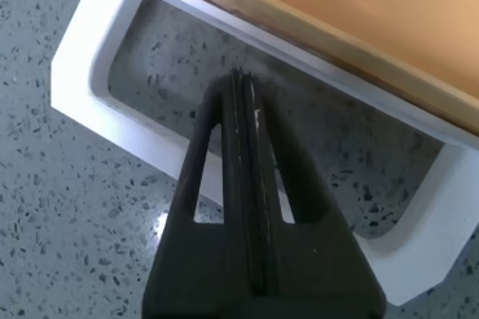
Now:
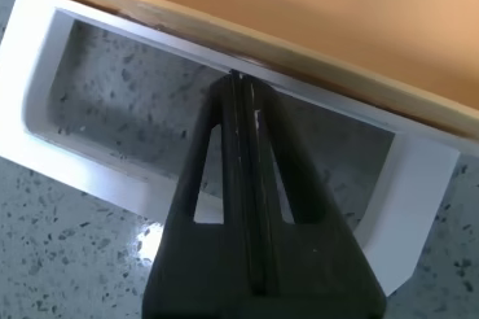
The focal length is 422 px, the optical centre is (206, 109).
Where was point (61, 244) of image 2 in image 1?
[142, 190]
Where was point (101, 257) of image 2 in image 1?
hidden
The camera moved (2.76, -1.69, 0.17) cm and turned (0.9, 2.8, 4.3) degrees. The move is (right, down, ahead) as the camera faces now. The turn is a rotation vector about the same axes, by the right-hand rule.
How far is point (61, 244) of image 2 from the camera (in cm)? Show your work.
Same point in image 1: (142, 190)
Lens distortion: small
Without the rotation = (142, 190) rotated by (-0.9, -2.8, -4.3) degrees = (127, 203)
Parallax in x = 127 - 61 = 66 px
Pixels from centre = 127 - 206 = -79 px
Depth = (focal length · move right - pixels from centre · move ahead) / parallax = (422 · 2.76 - (-79) · 0.17) / 66 = (1164.72 - (-13.43)) / 66 = 1178.15 / 66 = 17.9 cm
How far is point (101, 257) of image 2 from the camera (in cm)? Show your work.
Same point in image 1: hidden, so can't triangulate
Depth by eye ≈ 17.3 cm
